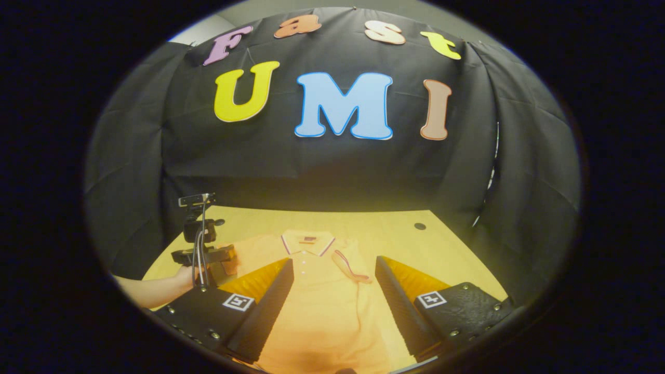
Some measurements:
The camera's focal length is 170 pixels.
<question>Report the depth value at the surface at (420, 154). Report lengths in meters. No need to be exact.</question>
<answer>Its depth is about 0.60 m.</answer>
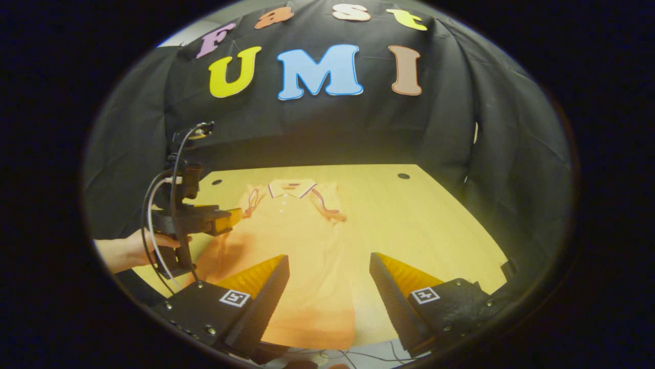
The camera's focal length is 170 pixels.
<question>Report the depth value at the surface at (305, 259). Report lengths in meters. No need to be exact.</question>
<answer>Its depth is about 0.31 m.</answer>
